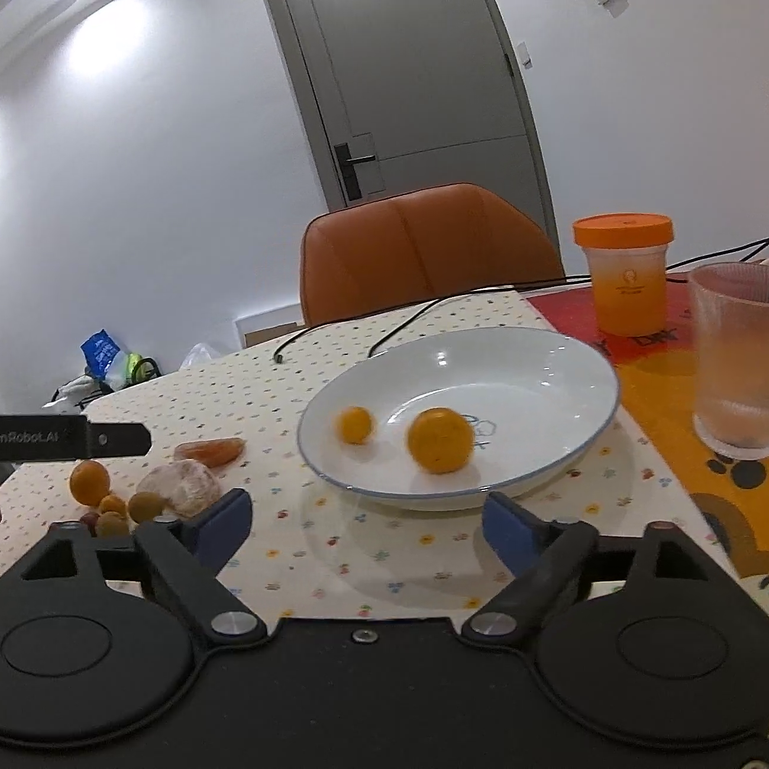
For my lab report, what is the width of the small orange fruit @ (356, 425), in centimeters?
2.7 cm or so.
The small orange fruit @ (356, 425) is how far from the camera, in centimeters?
It's about 29.9 cm away.
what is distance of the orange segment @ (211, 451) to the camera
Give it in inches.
Close to 13.5 in.
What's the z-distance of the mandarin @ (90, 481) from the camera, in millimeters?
It's about 327 mm away.
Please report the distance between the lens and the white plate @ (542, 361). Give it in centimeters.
The camera is 30.9 cm from the white plate @ (542, 361).
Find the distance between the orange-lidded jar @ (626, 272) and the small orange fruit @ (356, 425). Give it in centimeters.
Somewhere around 27.6 cm.
